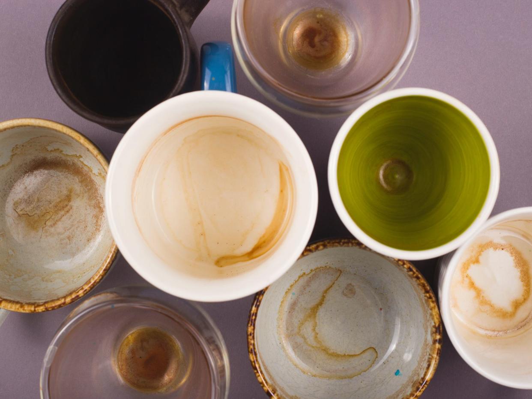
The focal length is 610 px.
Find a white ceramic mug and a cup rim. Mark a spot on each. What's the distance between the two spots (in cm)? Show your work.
White ceramic mug: pixel (137, 153), depth ≈ 28.5 cm
Cup rim: pixel (207, 283), depth ≈ 27.9 cm
Gap in the image plane ≈ 6.9 cm
Depth gap = 28.5 - 27.9 = 0.6 cm
Straight-line distance = √(gap in the image plane² + depth gap²) = √(6.9² + 0.6²) = 6.9 cm
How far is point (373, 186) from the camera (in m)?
0.34
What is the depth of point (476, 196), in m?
0.30
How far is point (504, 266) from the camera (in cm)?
35.8
